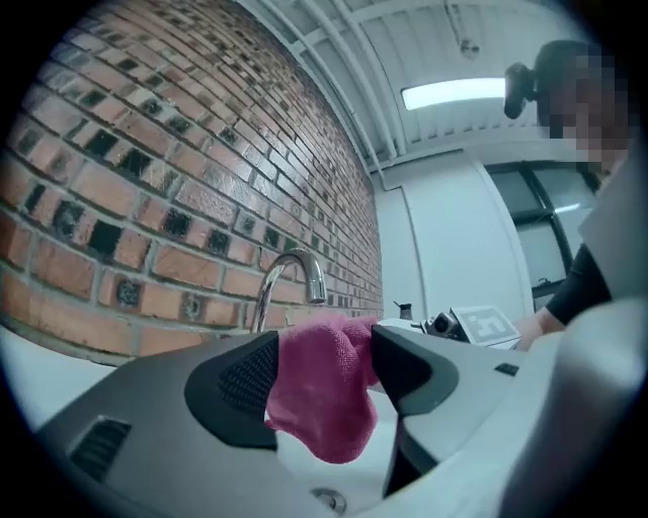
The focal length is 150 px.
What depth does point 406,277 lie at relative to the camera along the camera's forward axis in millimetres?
1362

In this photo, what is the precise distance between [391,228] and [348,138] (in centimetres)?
102.6

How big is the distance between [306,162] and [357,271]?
24.37 inches

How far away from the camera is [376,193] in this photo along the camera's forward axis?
6.028 feet

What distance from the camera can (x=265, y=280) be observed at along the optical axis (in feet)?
0.788

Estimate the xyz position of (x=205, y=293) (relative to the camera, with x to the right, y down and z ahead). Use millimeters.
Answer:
(-206, 64, 216)

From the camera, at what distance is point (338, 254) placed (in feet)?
2.220

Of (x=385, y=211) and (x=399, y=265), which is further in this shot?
(x=385, y=211)

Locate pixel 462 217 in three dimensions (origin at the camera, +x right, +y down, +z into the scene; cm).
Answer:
(139.5, -40.8, 122.9)

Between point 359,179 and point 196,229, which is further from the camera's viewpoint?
point 359,179

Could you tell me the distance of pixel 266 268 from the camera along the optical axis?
0.340 meters

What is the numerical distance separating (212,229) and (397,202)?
73.15 inches

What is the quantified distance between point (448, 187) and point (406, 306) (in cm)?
149.6

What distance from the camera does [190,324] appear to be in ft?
0.608

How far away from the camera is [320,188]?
0.607 m

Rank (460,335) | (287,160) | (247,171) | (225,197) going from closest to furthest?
(460,335) → (225,197) → (247,171) → (287,160)

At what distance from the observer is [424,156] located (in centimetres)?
155.1

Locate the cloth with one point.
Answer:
(322, 390)

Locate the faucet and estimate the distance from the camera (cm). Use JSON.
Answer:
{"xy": [316, 279], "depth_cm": 16.5}
